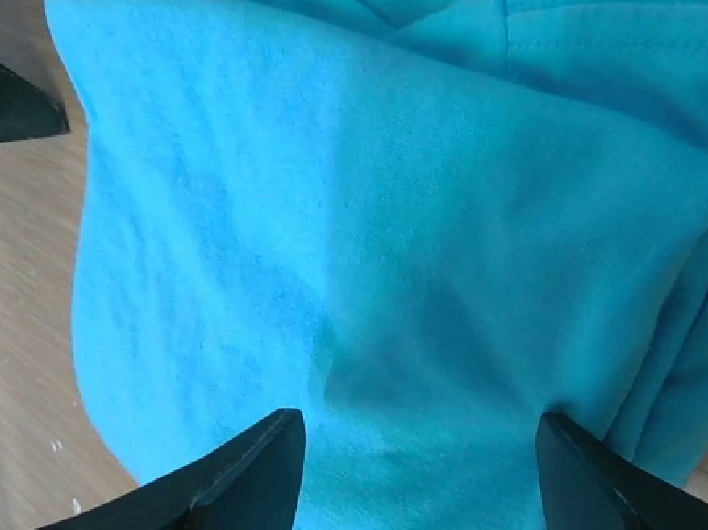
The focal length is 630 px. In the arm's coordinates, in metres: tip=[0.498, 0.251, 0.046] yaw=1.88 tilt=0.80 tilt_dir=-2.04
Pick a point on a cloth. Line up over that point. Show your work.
Cloth: at (460, 203)
Where the gripper would land: (416, 425)
Error right in the picture: about 0.010 m
Error up in the picture: about 0.052 m
Picture right, in the arm's axes = (cos(yaw), sin(yaw)) = (cos(1.88), sin(1.88)) = (-0.304, 0.953)
Picture up, in the arm's axes = (-sin(yaw), cos(yaw)) = (-0.953, -0.304)
Move = error right * picture right + error up * picture up = 0.010 * (-0.304, 0.953) + 0.052 * (-0.953, -0.304) = (-0.053, -0.006) m
Goal = tip + move = (0.498, 0.251) + (-0.053, -0.006) = (0.445, 0.245) m
Length of the move = sqrt((-0.053)^2 + (-0.006)^2) = 0.053 m
Lined up to begin with (within 0.02 m)? 0.053 >= 0.02, so no
